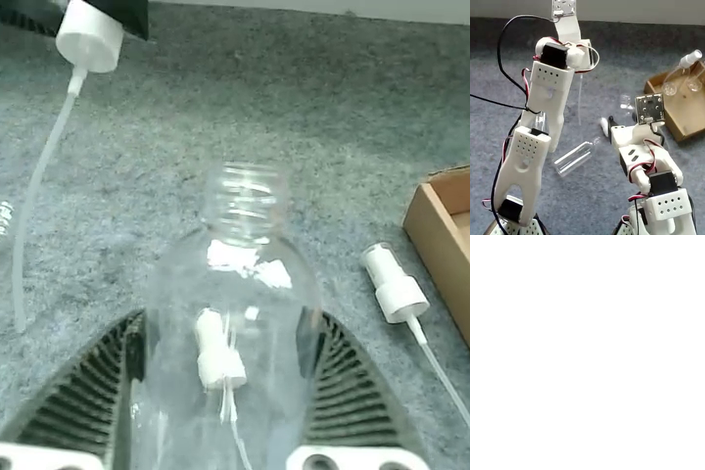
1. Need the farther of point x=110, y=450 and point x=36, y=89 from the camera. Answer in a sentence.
Comparing point x=36, y=89 and point x=110, y=450, the more distant object is point x=36, y=89.
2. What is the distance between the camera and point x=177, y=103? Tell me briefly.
Judging by eye, point x=177, y=103 is 34.6 cm from the camera.
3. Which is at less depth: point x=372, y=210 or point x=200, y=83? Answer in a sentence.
Comparing point x=372, y=210 and point x=200, y=83, the smaller distance from the camera belongs to point x=372, y=210.
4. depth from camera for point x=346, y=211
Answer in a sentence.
Relative to the camera, point x=346, y=211 sits at a depth of 28.6 cm.
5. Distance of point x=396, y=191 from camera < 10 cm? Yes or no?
no
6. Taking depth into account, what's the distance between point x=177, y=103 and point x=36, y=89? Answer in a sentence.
A straight line from point x=177, y=103 to point x=36, y=89 would be 12.1 cm long.
